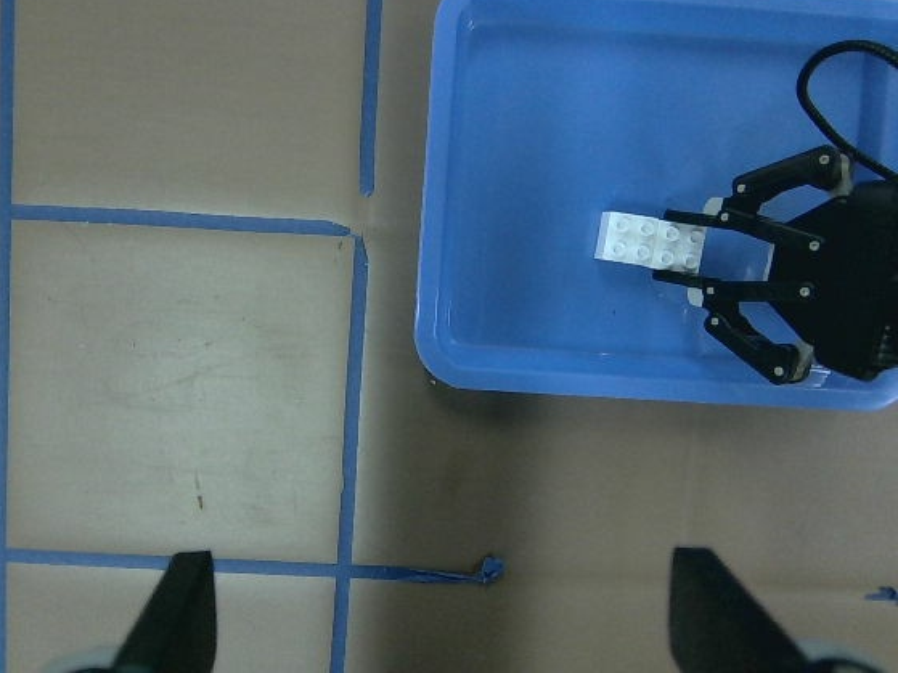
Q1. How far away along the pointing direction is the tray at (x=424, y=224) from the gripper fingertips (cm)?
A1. 31.8 cm

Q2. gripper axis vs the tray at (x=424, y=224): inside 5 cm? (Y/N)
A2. N

